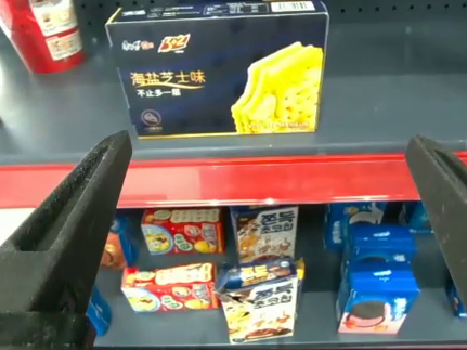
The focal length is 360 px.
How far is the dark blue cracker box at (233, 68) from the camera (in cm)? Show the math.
True size ≈ 15.6 cm
Endpoints: (119, 73), (322, 65)
Apparent size = sqrt((322 - 119)^2 + (73 - 65)^2) = 203 px
Depth = focal length * true size / apparent size = 360 * 15.6 / 203 = 27.7 cm
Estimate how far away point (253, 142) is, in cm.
30.6
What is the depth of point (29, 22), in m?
0.388
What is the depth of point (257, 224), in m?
0.599
